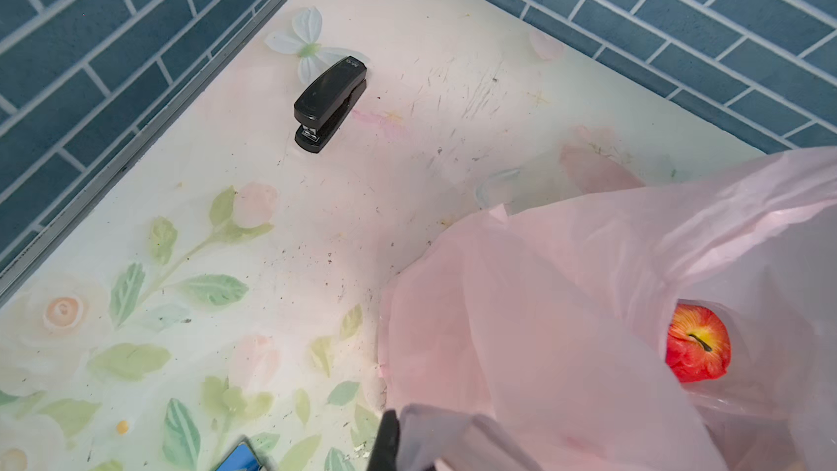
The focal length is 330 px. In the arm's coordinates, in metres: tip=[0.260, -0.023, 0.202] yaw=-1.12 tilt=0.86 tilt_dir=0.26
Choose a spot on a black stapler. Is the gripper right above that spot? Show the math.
Black stapler: pixel (330, 104)
Going straight down, the gripper lands at: (394, 424)
Error right in the picture ≈ -0.028 m
Error up in the picture ≈ 0.237 m
Picture right, in the arm's axes = (cos(yaw), sin(yaw)) = (cos(-1.12), sin(-1.12)) = (0.436, -0.900)
Picture up, in the arm's axes = (-sin(yaw), cos(yaw)) = (0.900, 0.436)
Move = error right × picture right + error up × picture up = -0.028 × (0.436, -0.900) + 0.237 × (0.900, 0.436) = (0.201, 0.129) m
Target = tip + move = (0.260, -0.023) + (0.201, 0.129) = (0.461, 0.106) m
Distance to move = √(0.201² + 0.129²) = 0.239 m
Lined up (within 0.02 m)? 0.239 ≥ 0.02, so no
